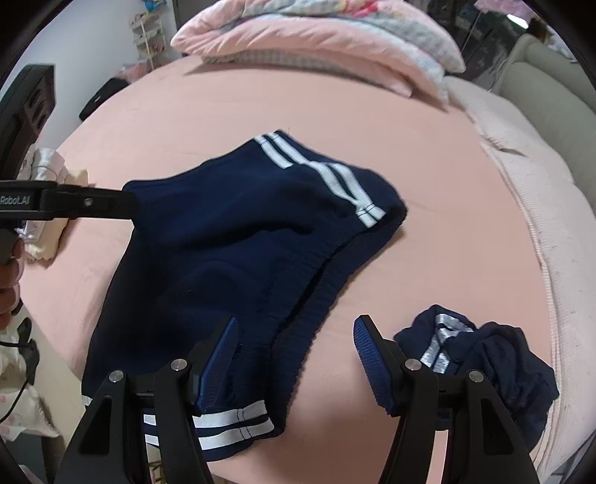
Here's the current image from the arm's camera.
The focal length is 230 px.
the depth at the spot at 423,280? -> About 0.213 m.
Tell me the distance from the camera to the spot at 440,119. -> About 0.421 m.
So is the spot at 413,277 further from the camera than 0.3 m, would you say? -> Nope.
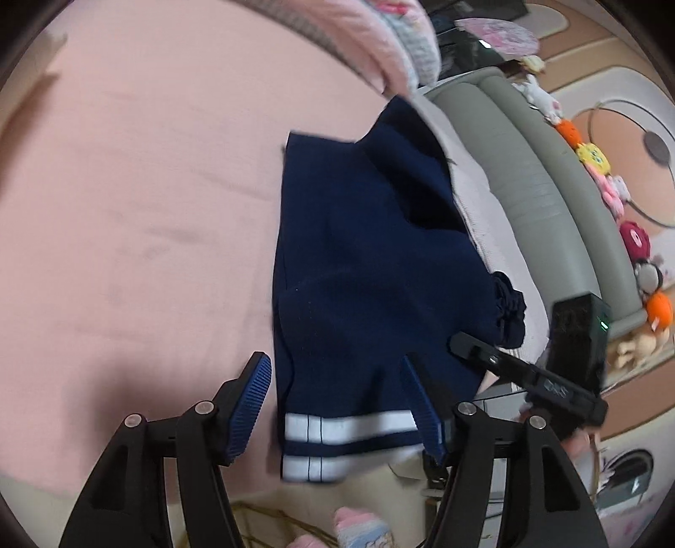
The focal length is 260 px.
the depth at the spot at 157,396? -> About 0.093 m.
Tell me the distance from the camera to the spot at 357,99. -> About 0.452 m.
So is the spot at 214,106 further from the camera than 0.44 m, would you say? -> Nope.
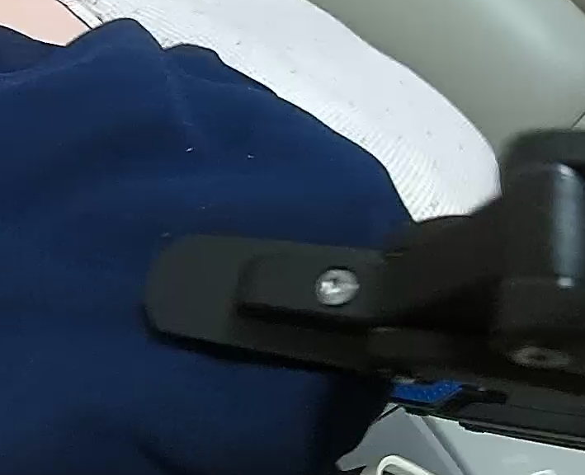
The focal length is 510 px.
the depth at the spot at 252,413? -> About 0.090 m.
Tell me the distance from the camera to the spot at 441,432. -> About 0.650 m.
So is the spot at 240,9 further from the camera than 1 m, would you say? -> Nope.
